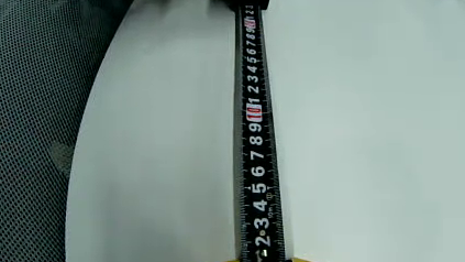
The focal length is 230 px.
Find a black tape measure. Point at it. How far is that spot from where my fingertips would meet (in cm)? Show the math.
Where the fingertips would meet: at (271, 250), depth ≈ 12.5 cm
Black tape measure: at (258, 195), depth ≈ 12.2 cm
Ahead = object depth - fingertip depth = 12.2 - 12.5 = -0.3 cm
Right of the fingertips ≈ -0.7 cm
Down from the fingertips ≈ -3.5 cm
Total distance = √(ahead² + right² + down²) = √((-0.3)² + (-0.7)² + (-3.5)²) = 3.6 cm
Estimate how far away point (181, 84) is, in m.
0.173
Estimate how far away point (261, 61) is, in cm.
17.3
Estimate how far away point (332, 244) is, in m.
0.129
